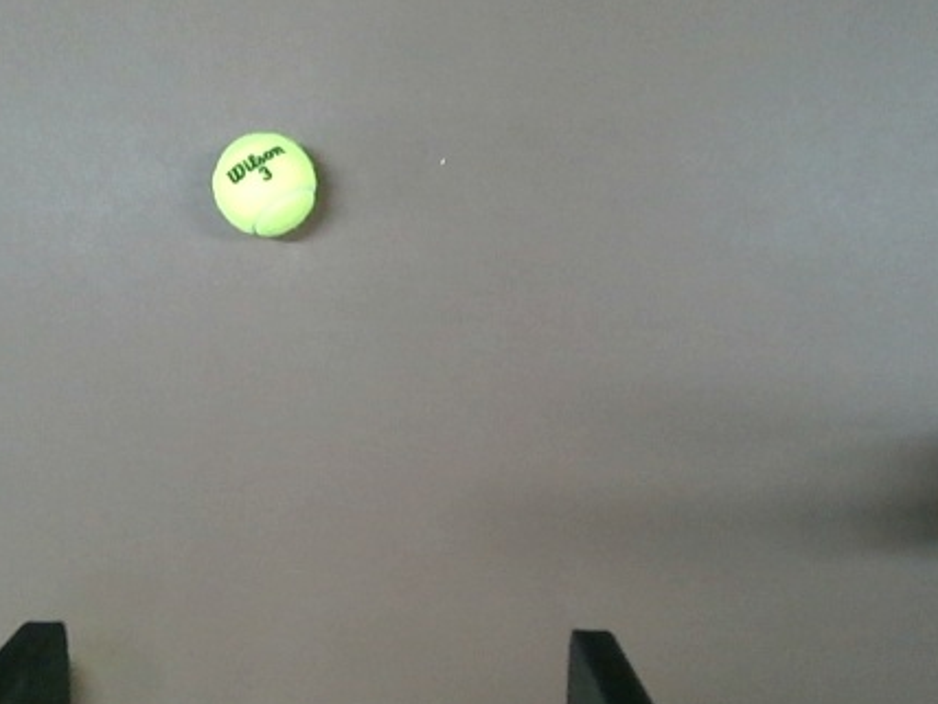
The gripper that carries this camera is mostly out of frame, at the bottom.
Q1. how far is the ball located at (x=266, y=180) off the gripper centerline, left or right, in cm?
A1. Lining my fingers up with the ball located at (x=266, y=180) takes a sideways move of 6 cm left.

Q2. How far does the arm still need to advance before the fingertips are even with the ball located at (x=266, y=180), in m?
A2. The approach depth from the fingertips to the ball located at (x=266, y=180) is about 0.40 m.

